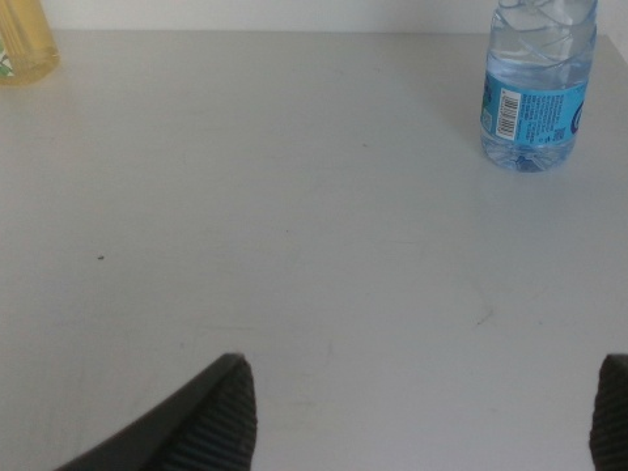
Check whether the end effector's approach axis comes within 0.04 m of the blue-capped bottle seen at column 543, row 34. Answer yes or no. no
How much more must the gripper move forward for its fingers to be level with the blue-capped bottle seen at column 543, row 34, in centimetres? 26.0 cm
